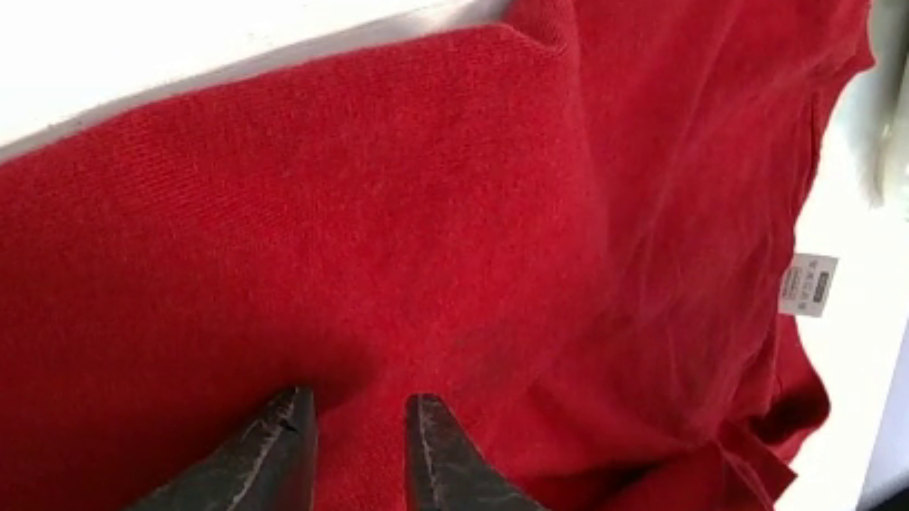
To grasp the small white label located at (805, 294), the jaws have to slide right.
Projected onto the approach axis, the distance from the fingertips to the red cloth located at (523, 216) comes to 0.042 meters.
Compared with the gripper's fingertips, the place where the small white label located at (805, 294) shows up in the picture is higher.
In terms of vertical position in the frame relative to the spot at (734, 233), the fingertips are further down.
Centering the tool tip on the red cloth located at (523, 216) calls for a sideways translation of 0.032 meters right.
